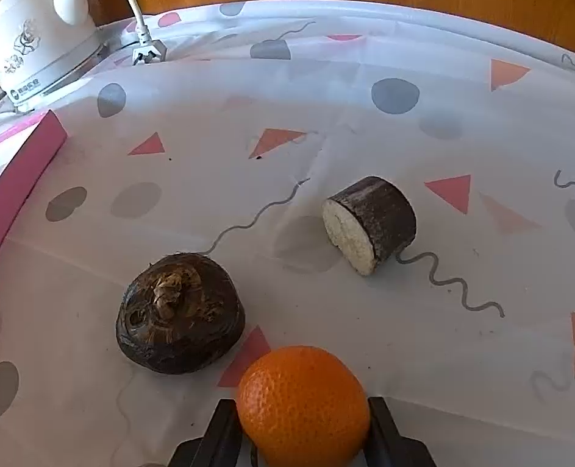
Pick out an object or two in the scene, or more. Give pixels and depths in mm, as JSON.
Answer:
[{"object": "dark round root", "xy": [180, 323], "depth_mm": 119}, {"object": "orange", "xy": [305, 384], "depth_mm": 92}]

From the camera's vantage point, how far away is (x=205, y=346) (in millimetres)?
120

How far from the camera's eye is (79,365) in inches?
5.30

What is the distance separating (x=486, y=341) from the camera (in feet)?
0.40

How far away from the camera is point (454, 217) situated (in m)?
0.16

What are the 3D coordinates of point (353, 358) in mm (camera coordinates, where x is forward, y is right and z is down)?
(125, 23, 43)

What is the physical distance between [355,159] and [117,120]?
191 millimetres

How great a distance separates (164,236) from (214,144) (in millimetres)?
73

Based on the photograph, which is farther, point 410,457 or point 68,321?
point 68,321

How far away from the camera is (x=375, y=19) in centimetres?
29.3

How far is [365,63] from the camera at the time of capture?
0.23 meters

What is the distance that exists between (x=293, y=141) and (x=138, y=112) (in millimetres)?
138

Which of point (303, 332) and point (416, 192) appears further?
point (416, 192)

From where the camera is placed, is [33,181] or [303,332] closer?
[303,332]

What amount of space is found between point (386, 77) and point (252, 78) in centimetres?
9.2

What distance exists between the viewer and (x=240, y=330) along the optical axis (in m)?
0.13

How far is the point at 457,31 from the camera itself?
274mm

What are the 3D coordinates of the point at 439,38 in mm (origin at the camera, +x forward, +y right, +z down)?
(265, 121, -169)
